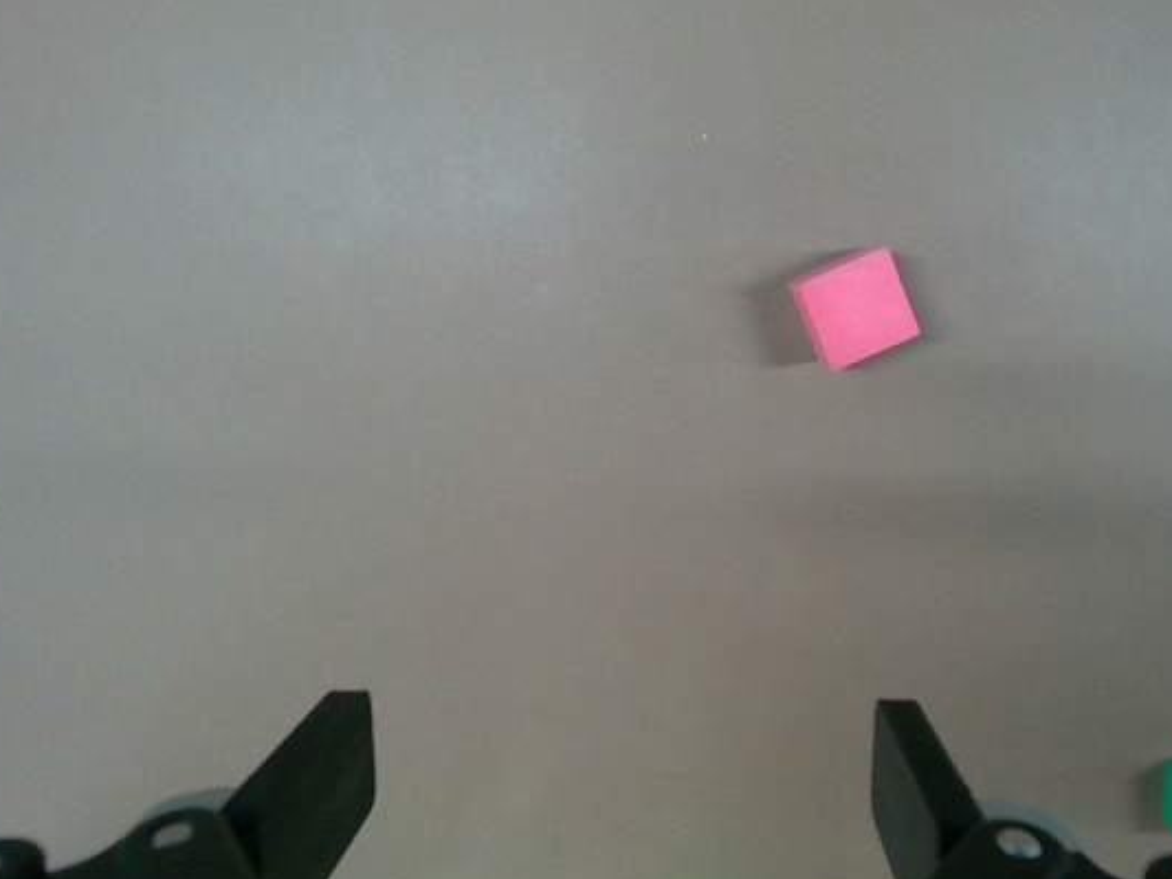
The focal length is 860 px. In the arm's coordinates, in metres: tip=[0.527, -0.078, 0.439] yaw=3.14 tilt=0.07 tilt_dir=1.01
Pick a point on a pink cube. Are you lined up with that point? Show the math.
Pink cube: pixel (854, 308)
Going straight down, the gripper lands at: (688, 416)
Gap right in the image ≈ 0.106 m
Gap up in the image ≈ 0.074 m
Image right, in the arm's axes = (cos(yaw), sin(yaw)) = (cos(3.14), sin(3.14)) = (-1.000, 0.002)
Image up, in the arm's axes = (-sin(yaw), cos(yaw)) = (-0.002, -1.000)
Move = gap right * image right + gap up * image up = 0.106 * (-1.000, 0.002) + 0.074 * (-0.002, -1.000) = (-0.106, -0.074) m
Target = tip + move = (0.527, -0.078) + (-0.106, -0.074) = (0.421, -0.152) m
Distance to move = sqrt((-0.106)^2 + (-0.074)^2) = 0.129 m
Lined up (within 0.02 m)? 0.129 >= 0.02, so no
